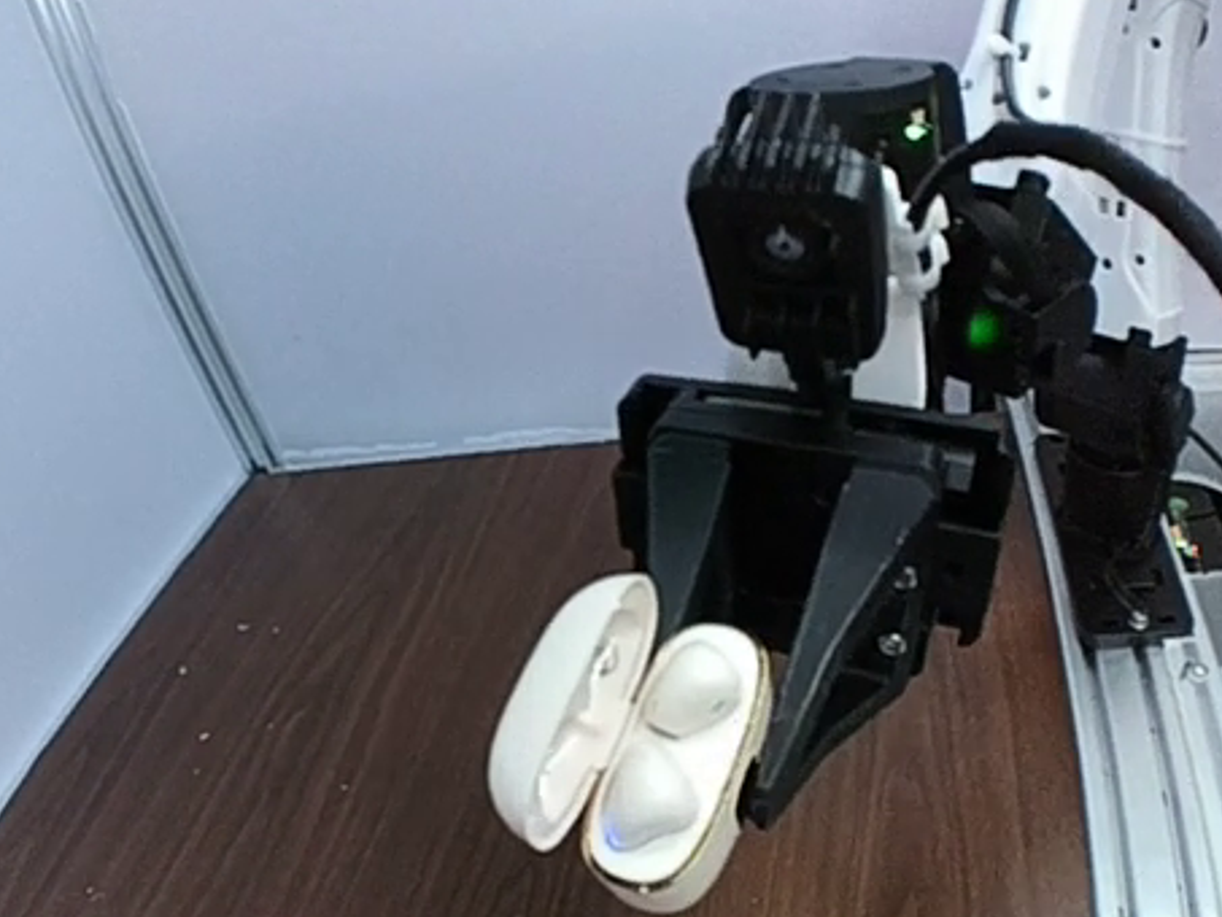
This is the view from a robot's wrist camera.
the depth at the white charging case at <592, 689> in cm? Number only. 15.9
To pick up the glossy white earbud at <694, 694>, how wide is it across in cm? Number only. 1.8
